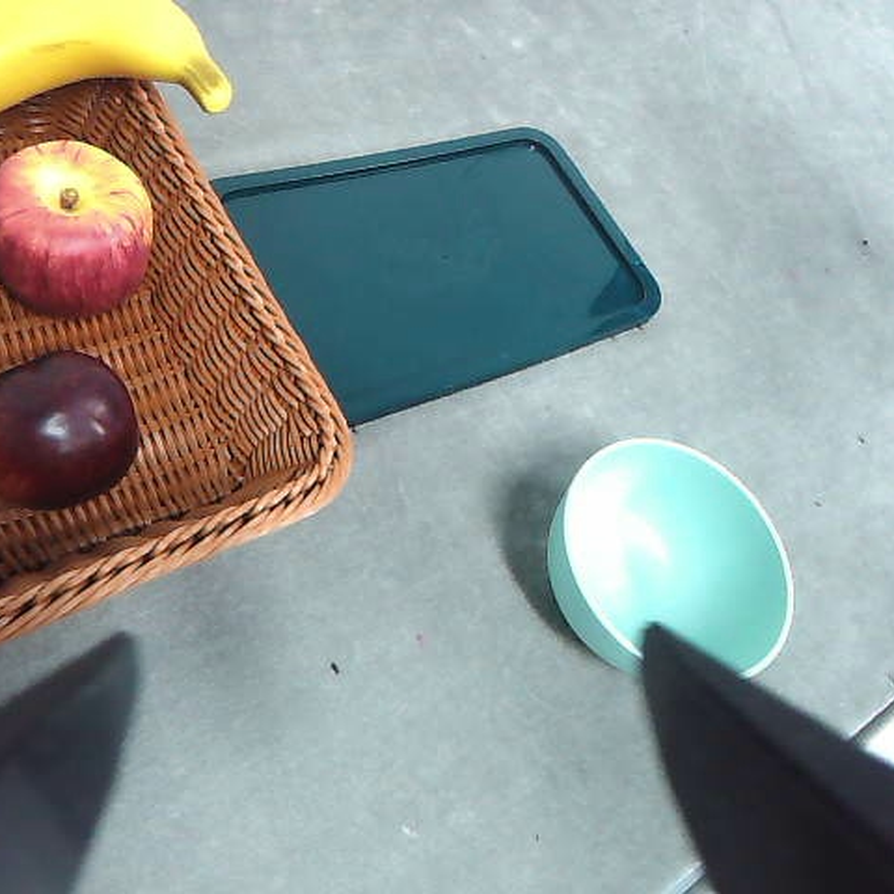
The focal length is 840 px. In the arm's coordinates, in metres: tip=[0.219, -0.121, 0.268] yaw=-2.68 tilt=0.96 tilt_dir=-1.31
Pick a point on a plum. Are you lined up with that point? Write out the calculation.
Plum: at (54, 429)
Going straight down, the gripper lands at: (222, 868)
Error right in the picture ≈ -0.083 m
Error up in the picture ≈ 0.132 m
Picture right, in the arm's axes = (cos(yaw), sin(yaw)) = (cos(-2.68), sin(-2.68)) = (-0.895, -0.445)
Picture up, in the arm's axes = (-sin(yaw), cos(yaw)) = (0.445, -0.895)
Move = error right · picture right + error up · picture up = -0.083 · (-0.895, -0.445) + 0.132 · (0.445, -0.895) = (0.133, -0.081) m
New position = tip + move = (0.219, -0.121) + (0.133, -0.081) = (0.352, -0.202) m
Length of the move = √(0.133² + (-0.081)²) = 0.156 m
Lined up (within 0.02 m)? 0.156 ≥ 0.02, so no
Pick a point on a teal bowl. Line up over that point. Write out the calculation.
Teal bowl: at (671, 552)
Going straight down, the gripper lands at: (222, 868)
Error right in the picture ≈ 0.223 m
Error up in the picture ≈ 0.159 m
Picture right, in the arm's axes = (cos(yaw), sin(yaw)) = (cos(-2.68), sin(-2.68)) = (-0.895, -0.445)
Picture up, in the arm's axes = (-sin(yaw), cos(yaw)) = (0.445, -0.895)
Move = error right · picture right + error up · picture up = 0.223 · (-0.895, -0.445) + 0.159 · (0.445, -0.895) = (-0.129, -0.242) m
New position = tip + move = (0.219, -0.121) + (-0.129, -0.242) = (0.090, -0.363) m
Length of the move = √((-0.129)² + (-0.242)²) = 0.274 m
Already lined up (within 0.02 m)? 0.274 ≥ 0.02, so no
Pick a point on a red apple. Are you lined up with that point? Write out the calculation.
Red apple: at (67, 224)
Going straight down, the gripper lands at: (222, 868)
Error right in the picture ≈ -0.095 m
Error up in the picture ≈ 0.223 m
Picture right, in the arm's axes = (cos(yaw), sin(yaw)) = (cos(-2.68), sin(-2.68)) = (-0.895, -0.445)
Picture up, in the arm's axes = (-sin(yaw), cos(yaw)) = (0.445, -0.895)
Move = error right · picture right + error up · picture up = -0.095 · (-0.895, -0.445) + 0.223 · (0.445, -0.895) = (0.184, -0.157) m
New position = tip + move = (0.219, -0.121) + (0.184, -0.157) = (0.403, -0.278) m
Length of the move = √(0.184² + (-0.157)²) = 0.242 m
Lined up (within 0.02 m)? 0.242 ≥ 0.02, so no
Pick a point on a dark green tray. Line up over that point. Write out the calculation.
Dark green tray: at (434, 261)
Going straight down, the gripper lands at: (222, 868)
Error right in the picture ≈ 0.089 m
Error up in the picture ≈ 0.322 m
Picture right, in the arm's axes = (cos(yaw), sin(yaw)) = (cos(-2.68), sin(-2.68)) = (-0.895, -0.445)
Picture up, in the arm's axes = (-sin(yaw), cos(yaw)) = (0.445, -0.895)
Move = error right · picture right + error up · picture up = 0.089 · (-0.895, -0.445) + 0.322 · (0.445, -0.895) = (0.064, -0.328) m
New position = tip + move = (0.219, -0.121) + (0.064, -0.328) = (0.283, -0.449) m
Length of the move = √(0.064² + (-0.328)²) = 0.334 m
Already lined up (within 0.02 m)? 0.334 ≥ 0.02, so no
